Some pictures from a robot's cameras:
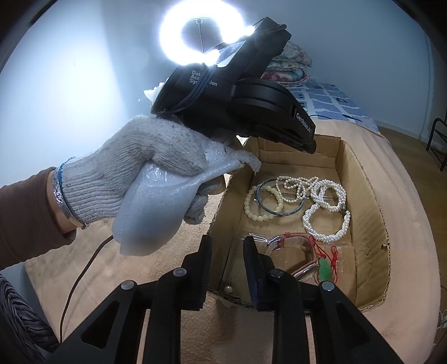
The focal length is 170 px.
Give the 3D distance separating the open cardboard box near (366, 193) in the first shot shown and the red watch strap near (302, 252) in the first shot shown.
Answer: As the crow flies, the open cardboard box near (366, 193) in the first shot shown to the red watch strap near (302, 252) in the first shot shown is 0.110 m.
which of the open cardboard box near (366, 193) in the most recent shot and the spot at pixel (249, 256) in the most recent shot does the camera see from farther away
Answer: Measured from the camera, the farther of the open cardboard box near (366, 193) in the most recent shot and the spot at pixel (249, 256) in the most recent shot is the open cardboard box near (366, 193) in the most recent shot.
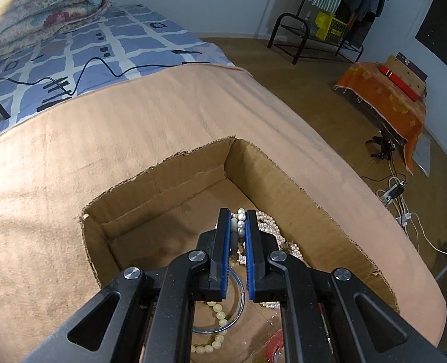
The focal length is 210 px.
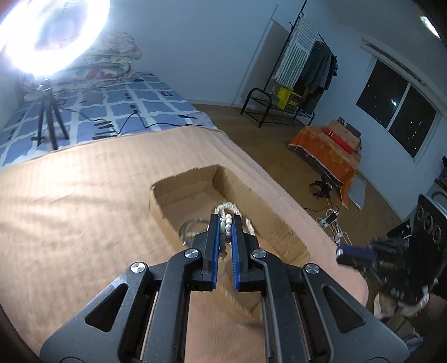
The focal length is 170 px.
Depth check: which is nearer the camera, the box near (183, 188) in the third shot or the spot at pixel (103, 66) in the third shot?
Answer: Of the box near (183, 188) in the third shot and the spot at pixel (103, 66) in the third shot, the lower depth value goes to the box near (183, 188) in the third shot.
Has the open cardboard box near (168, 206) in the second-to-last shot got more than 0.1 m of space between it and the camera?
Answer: Yes.
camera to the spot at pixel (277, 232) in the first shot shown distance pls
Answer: The spot at pixel (277, 232) in the first shot shown sits 0.207 m from the camera.
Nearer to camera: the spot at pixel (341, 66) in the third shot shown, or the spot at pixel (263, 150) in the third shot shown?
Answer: Comparing the spot at pixel (341, 66) in the third shot shown with the spot at pixel (263, 150) in the third shot shown, the nearer to the camera is the spot at pixel (263, 150) in the third shot shown.
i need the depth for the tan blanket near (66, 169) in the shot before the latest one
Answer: The distance between the lens and the tan blanket near (66, 169) in the shot before the latest one is 0.205 m.
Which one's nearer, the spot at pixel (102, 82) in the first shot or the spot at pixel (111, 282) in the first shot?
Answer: Measured from the camera, the closer of the spot at pixel (102, 82) in the first shot and the spot at pixel (111, 282) in the first shot is the spot at pixel (111, 282) in the first shot.
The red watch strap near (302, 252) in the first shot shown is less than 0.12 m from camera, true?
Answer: No.
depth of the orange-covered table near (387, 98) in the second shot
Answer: The orange-covered table near (387, 98) in the second shot appears at a camera distance of 1.020 m.
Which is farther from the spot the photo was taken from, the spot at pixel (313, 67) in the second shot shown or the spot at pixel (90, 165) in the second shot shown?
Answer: For the spot at pixel (313, 67) in the second shot shown versus the spot at pixel (90, 165) in the second shot shown, the deeper object is the spot at pixel (313, 67) in the second shot shown.
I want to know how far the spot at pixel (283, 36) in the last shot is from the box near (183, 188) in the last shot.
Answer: The estimated distance from the box near (183, 188) in the last shot to the spot at pixel (283, 36) in the last shot is 2.487 m.
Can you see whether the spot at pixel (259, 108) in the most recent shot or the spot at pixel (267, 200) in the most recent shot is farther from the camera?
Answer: Of the two, the spot at pixel (259, 108) in the most recent shot and the spot at pixel (267, 200) in the most recent shot, the farther is the spot at pixel (259, 108) in the most recent shot.
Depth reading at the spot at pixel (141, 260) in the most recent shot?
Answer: The spot at pixel (141, 260) in the most recent shot appears at a camera distance of 0.220 m.
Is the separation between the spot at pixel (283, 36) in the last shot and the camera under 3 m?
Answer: Yes.
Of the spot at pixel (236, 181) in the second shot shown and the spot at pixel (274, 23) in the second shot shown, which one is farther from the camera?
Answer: Comparing the spot at pixel (236, 181) in the second shot shown and the spot at pixel (274, 23) in the second shot shown, the more distant object is the spot at pixel (274, 23) in the second shot shown.
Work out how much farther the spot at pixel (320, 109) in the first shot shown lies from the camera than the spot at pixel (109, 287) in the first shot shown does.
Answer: The front-to-back separation from the spot at pixel (109, 287) in the first shot shown back to the spot at pixel (320, 109) in the first shot shown is 0.359 m.
